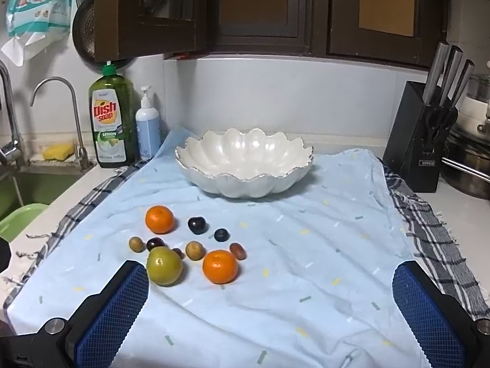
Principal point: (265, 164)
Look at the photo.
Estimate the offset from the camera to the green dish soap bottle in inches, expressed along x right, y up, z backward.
(-14.5, 4.5, -24.2)
